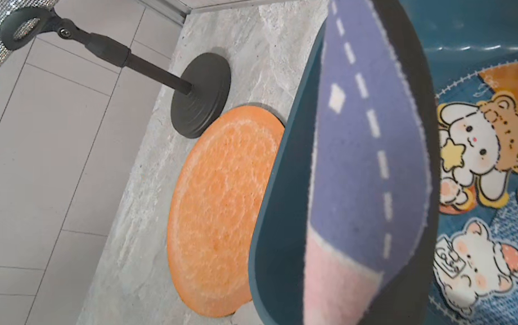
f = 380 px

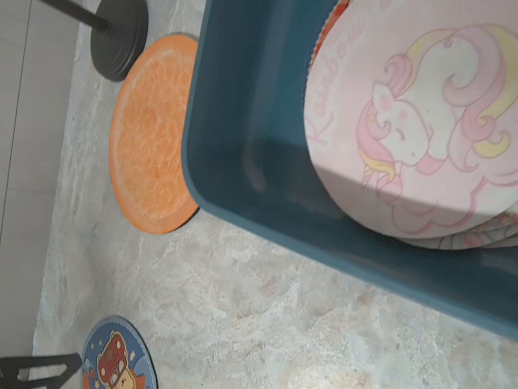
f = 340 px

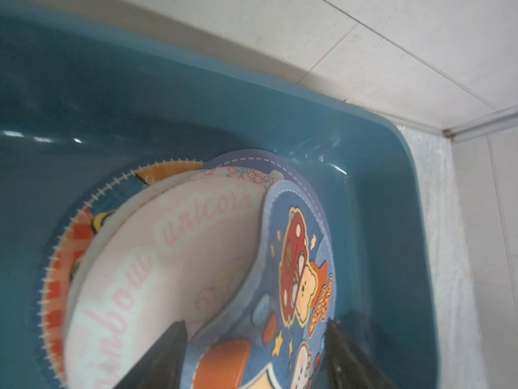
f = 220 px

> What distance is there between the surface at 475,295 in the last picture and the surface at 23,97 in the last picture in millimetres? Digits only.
668
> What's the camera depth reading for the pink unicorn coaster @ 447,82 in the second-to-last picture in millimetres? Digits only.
207
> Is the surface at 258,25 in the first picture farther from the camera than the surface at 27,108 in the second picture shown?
no
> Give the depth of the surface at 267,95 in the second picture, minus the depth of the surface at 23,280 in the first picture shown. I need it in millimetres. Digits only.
-355
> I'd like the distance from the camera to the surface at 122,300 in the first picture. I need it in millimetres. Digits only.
576
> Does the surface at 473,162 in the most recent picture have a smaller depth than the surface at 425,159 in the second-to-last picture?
no
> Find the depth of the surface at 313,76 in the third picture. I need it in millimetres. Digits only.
245
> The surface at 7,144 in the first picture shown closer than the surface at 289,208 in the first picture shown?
no
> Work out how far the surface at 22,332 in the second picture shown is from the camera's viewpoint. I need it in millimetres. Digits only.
698
